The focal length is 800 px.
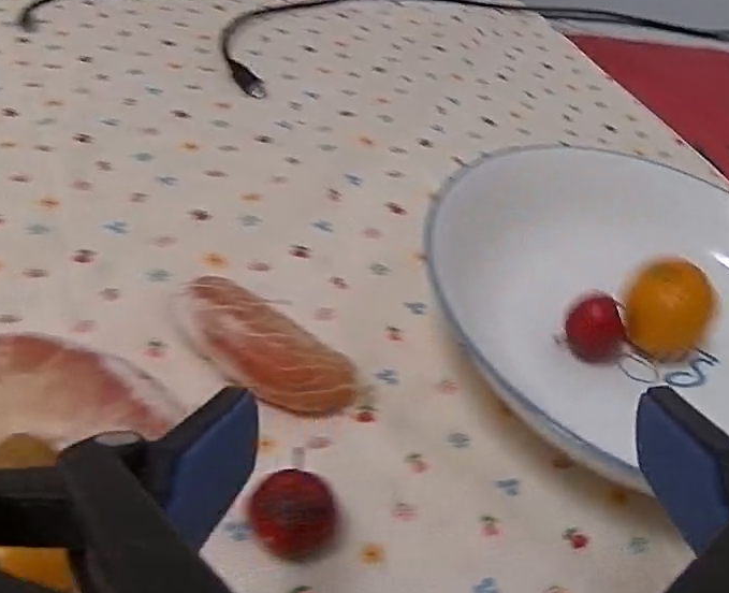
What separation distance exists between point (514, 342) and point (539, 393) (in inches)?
0.99

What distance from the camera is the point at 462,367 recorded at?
0.955ft

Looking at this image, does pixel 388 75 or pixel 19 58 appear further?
pixel 388 75

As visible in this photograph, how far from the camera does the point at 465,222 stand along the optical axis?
0.31 metres

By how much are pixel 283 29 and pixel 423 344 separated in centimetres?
28.4

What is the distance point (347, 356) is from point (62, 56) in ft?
0.84

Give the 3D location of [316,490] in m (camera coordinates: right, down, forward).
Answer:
(-0.014, 0.053, 0.215)

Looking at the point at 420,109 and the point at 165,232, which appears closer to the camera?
the point at 165,232

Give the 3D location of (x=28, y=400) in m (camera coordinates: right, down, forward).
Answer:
(-0.099, 0.032, 0.219)

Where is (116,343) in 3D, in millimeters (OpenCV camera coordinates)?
(-85, 17, 266)

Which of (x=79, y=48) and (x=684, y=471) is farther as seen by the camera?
(x=79, y=48)

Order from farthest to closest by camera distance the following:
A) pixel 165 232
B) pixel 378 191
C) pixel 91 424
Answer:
pixel 378 191
pixel 165 232
pixel 91 424

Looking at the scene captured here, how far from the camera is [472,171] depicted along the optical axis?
0.32m

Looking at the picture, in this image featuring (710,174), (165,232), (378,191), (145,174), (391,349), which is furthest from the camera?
(710,174)

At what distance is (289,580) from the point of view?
0.695ft

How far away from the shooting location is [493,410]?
27.6cm

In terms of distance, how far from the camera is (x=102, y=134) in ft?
1.18

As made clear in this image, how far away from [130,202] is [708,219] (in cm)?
26.3

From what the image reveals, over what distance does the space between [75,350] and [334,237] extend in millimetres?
134

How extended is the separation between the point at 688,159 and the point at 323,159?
0.24m

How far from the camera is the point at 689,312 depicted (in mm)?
281

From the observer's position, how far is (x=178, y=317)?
28.1cm

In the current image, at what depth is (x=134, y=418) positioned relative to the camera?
225mm
